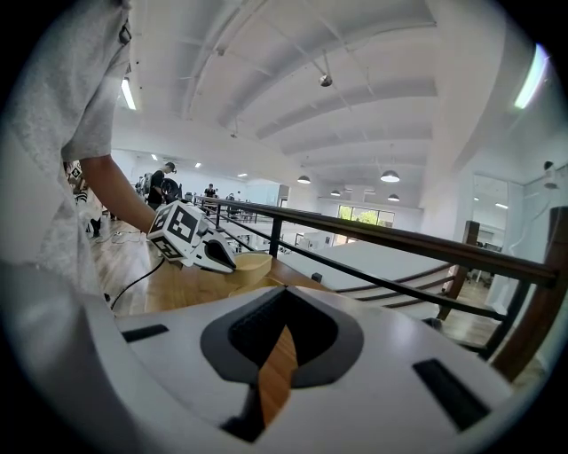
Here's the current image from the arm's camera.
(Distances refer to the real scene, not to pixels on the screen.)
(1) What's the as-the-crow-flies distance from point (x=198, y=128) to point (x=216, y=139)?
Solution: 0.79 meters
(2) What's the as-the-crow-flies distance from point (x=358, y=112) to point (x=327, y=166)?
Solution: 3.00 meters
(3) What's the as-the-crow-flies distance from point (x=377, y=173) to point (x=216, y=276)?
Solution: 6.52 meters
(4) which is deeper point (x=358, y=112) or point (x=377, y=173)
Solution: point (x=377, y=173)
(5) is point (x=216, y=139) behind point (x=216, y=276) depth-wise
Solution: yes
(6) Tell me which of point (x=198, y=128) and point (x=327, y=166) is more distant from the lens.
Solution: point (x=327, y=166)
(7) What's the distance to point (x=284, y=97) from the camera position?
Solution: 2.78 meters
